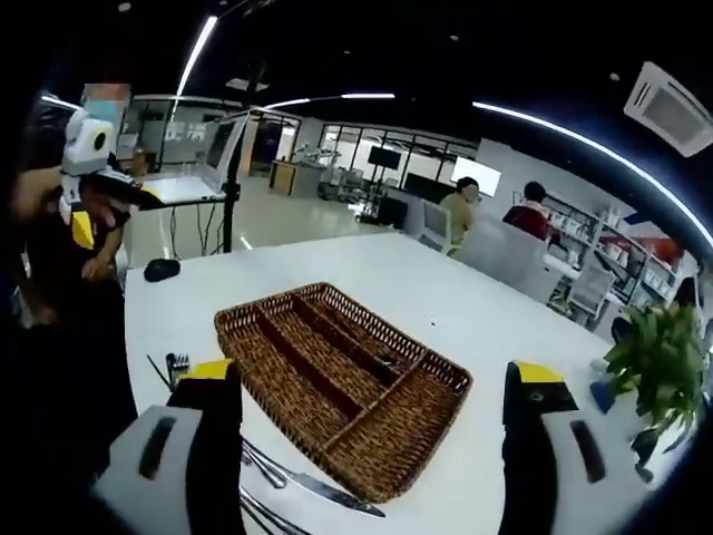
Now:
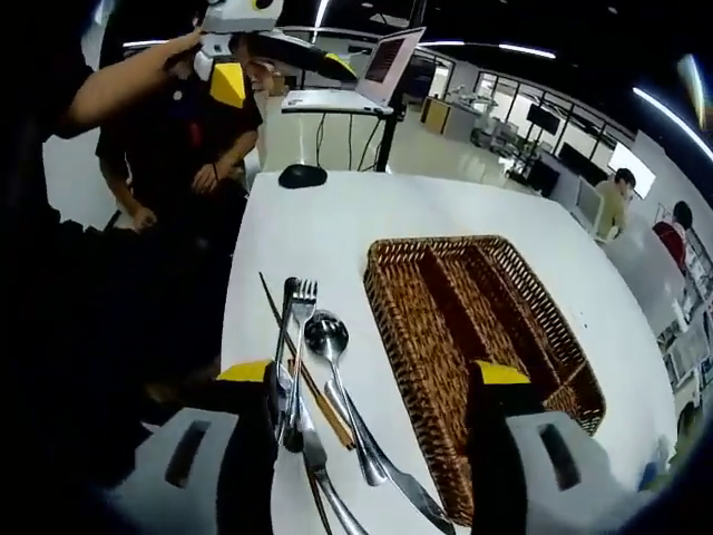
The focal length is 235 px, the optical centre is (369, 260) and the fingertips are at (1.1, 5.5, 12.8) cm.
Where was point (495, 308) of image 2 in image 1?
[329, 338]
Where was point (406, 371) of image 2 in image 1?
[262, 399]
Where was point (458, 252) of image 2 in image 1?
[287, 305]
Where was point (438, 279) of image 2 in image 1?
[272, 329]
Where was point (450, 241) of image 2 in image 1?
[276, 298]
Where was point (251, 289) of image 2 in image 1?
[143, 367]
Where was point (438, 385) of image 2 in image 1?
[294, 404]
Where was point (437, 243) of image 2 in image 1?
[265, 302]
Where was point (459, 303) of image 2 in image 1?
[289, 343]
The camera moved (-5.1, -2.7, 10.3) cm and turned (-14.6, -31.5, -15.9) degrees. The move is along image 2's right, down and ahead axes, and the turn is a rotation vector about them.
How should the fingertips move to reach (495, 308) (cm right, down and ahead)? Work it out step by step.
In image 1: (329, 338)
Lens distortion: too large to triangulate
Depth ≈ 28.8 cm
Right of the camera ≈ 17.4 cm
Down from the camera ≈ 6.7 cm
Offset = (right, down, depth) - fingertips = (17.4, 6.7, 28.8) - (1.1, 5.5, 12.8) = (16.3, 1.2, 16.0) cm
Between the fingers? no
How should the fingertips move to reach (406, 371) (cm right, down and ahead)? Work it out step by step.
In image 1: (262, 399)
Lens distortion: too large to triangulate
Depth ≈ 19.8 cm
Right of the camera ≈ 3.4 cm
Down from the camera ≈ 10.3 cm
Offset = (right, down, depth) - fingertips = (3.4, 10.3, 19.8) - (1.1, 5.5, 12.8) = (2.3, 4.8, 7.0) cm
Between the fingers? no
